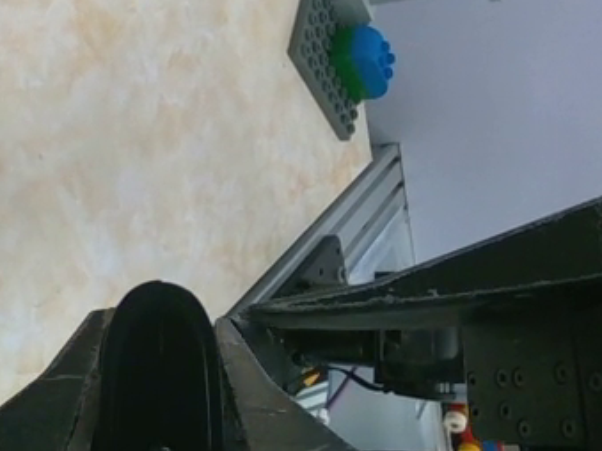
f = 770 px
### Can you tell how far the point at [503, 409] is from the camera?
9.5 inches.

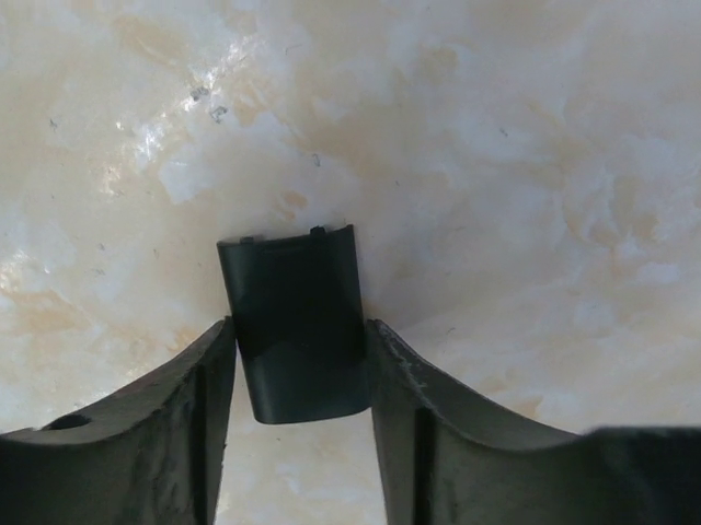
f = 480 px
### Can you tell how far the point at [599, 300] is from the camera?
6.0 inches.

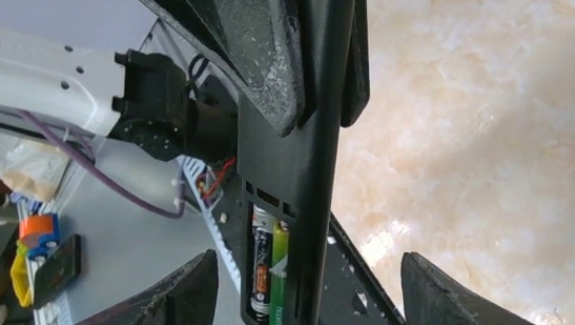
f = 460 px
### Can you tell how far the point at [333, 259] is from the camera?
16.0 inches.

